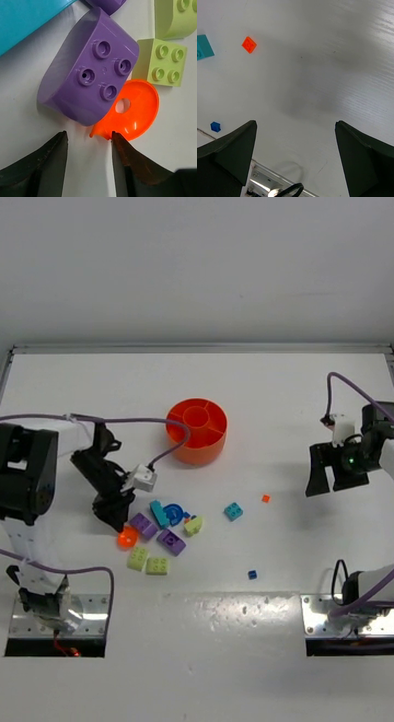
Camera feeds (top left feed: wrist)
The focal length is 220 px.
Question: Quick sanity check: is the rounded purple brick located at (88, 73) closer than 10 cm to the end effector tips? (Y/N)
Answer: Y

